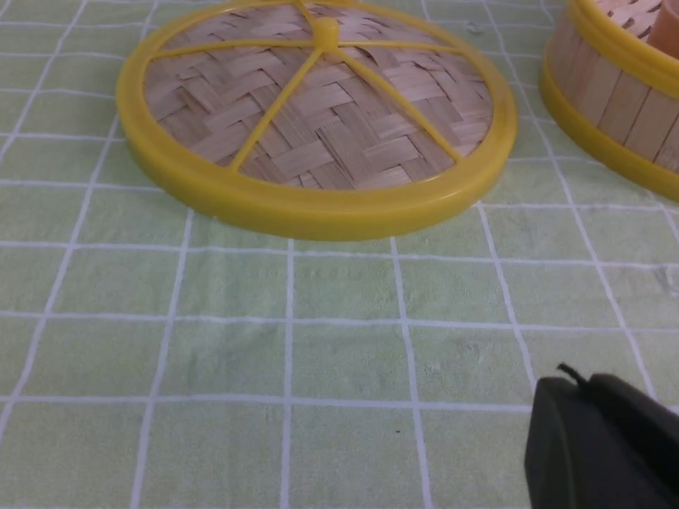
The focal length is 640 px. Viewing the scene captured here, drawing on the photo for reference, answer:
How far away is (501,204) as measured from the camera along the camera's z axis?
1.076 ft

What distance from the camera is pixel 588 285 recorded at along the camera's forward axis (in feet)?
0.967

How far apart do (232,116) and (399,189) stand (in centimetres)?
8.9

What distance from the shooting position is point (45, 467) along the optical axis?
207 mm

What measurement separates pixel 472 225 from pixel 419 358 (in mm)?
88

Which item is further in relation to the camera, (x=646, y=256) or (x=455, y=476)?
(x=646, y=256)

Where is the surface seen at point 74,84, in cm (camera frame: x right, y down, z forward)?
(-14.9, -9.6, 36.0)

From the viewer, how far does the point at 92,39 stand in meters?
0.395

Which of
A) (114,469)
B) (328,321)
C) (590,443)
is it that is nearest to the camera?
(590,443)

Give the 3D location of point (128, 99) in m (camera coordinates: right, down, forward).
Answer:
(-0.107, -0.079, 0.323)

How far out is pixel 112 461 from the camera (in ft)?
0.693

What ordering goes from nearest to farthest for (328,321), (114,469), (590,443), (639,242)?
(590,443)
(114,469)
(328,321)
(639,242)

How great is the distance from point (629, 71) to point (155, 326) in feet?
0.865

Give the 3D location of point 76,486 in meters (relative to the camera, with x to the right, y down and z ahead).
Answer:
(-0.085, 0.075, 0.204)

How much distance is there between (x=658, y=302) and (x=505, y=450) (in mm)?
115

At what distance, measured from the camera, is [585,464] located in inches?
3.48

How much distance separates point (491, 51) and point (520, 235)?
181 millimetres

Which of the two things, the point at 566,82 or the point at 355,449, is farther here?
the point at 566,82

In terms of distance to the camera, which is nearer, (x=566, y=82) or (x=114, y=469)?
(x=114, y=469)

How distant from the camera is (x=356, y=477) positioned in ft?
0.715

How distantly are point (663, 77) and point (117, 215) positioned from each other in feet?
0.886

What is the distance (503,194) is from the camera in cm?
33.5

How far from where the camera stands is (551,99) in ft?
1.282
